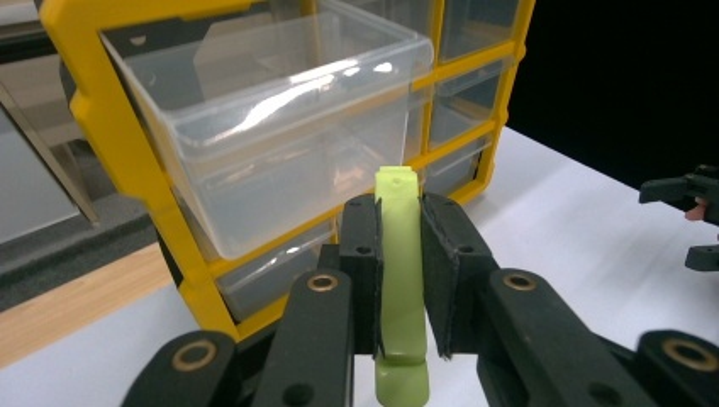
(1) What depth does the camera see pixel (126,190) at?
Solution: 8.1 in
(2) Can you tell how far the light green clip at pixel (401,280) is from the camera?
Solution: 3.5 in
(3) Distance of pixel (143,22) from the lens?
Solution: 6.9 in
